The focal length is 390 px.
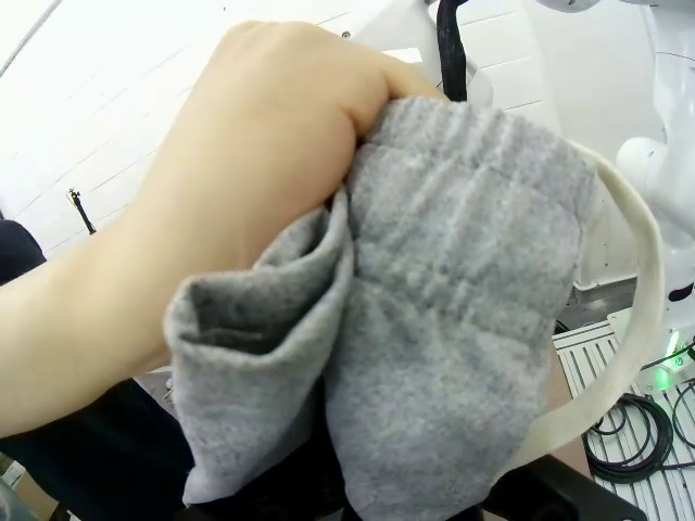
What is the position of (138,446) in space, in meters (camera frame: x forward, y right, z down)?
(0.509, -0.326, 0.285)

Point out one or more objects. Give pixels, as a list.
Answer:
- drawstring (640, 281)

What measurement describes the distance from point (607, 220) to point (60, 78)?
298.4 cm

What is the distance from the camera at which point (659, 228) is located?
1.559 ft

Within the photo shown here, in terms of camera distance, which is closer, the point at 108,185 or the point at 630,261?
the point at 630,261

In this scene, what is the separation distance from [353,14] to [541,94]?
2.901 ft

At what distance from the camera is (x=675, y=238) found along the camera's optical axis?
0.453 metres

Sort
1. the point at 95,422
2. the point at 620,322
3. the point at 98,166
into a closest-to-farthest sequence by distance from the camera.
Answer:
the point at 95,422
the point at 620,322
the point at 98,166

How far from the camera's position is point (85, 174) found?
1949 mm

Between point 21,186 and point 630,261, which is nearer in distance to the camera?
point 630,261

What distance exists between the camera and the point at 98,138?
182.4 cm

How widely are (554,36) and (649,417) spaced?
1499 mm

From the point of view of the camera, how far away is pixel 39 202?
2.082m

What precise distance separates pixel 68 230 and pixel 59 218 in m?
0.114

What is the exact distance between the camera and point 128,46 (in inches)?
61.25

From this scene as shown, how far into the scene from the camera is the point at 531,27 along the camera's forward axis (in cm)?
129.4

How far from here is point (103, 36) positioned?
1.514 metres

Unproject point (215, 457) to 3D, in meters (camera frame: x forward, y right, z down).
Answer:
(0.077, -0.029, 0.043)
